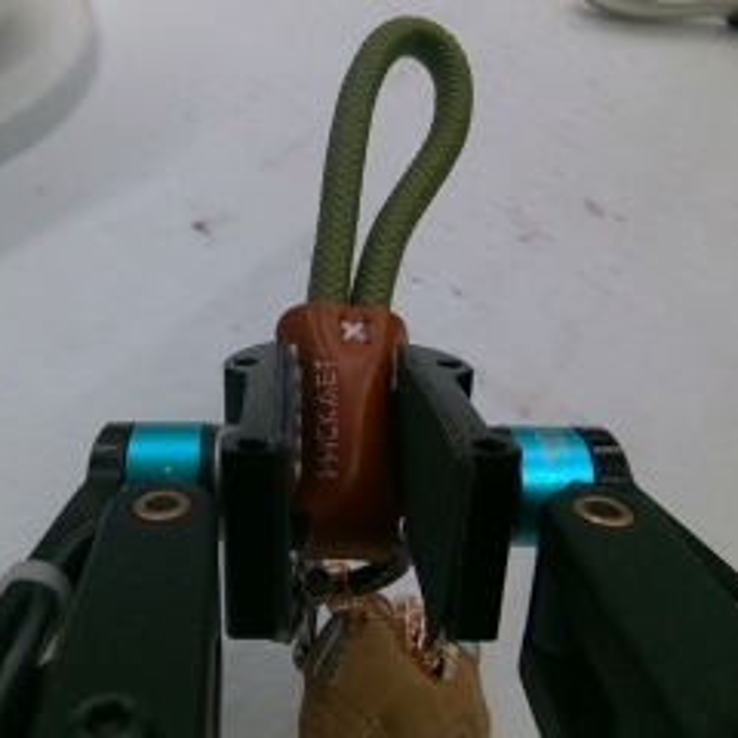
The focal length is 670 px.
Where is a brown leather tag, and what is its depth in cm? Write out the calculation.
Position in the image: (345, 336)
Endpoints: (341, 305), (341, 558)
Apparent size = 558 - 305 = 253 px
True size: about 4.1 cm
Distance = focal length * true size / apparent size = 670 * 4.1 / 253 = 10.9 cm
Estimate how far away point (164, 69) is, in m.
0.28
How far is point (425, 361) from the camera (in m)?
0.10
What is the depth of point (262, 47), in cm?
29.0
